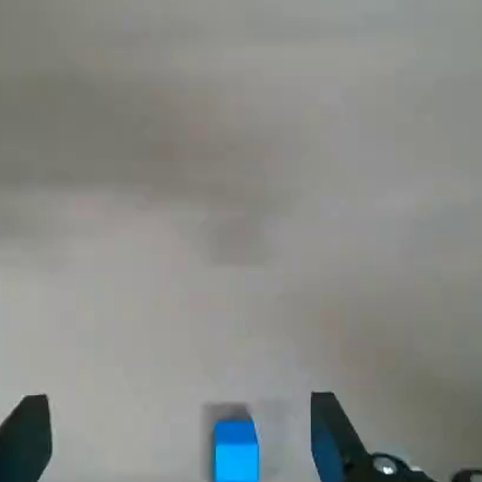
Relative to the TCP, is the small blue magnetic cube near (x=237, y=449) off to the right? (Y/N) Y
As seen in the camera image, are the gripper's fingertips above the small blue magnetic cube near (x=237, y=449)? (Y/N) Y
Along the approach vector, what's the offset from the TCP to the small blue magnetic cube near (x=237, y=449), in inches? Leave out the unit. 2.0
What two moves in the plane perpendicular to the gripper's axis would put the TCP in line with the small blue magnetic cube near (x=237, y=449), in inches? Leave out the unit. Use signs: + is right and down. 0.9, 2.0
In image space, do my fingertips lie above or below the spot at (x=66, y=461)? above
